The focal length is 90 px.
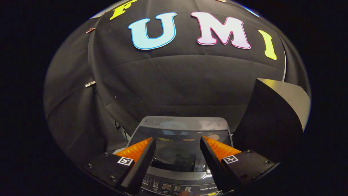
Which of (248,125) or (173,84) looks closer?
(248,125)

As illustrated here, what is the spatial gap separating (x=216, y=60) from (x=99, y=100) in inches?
39.75

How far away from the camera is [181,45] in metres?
0.435

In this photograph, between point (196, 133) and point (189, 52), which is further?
point (189, 52)

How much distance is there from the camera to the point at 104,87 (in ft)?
2.162

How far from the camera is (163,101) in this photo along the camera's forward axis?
2.127ft

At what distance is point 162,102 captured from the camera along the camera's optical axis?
0.653m

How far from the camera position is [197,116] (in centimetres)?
67.0

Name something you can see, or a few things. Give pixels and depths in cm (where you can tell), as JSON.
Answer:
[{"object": "control panel", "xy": [175, 189]}, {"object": "grey top-loading washing machine", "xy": [181, 123], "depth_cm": 31.2}, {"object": "tall dark box", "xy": [271, 119]}]

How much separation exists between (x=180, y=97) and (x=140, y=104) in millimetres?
336

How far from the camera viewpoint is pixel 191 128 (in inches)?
11.25

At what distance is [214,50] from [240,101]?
1.424 ft

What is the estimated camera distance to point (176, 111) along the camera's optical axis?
26.63 inches

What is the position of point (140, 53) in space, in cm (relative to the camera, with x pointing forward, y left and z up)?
(48.6, 21.3, 31.5)

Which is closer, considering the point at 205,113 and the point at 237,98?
the point at 237,98

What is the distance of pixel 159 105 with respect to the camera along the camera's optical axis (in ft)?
2.197

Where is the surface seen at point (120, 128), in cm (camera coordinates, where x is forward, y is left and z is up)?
(102.0, 72.1, -45.7)

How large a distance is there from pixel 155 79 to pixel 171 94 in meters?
0.155
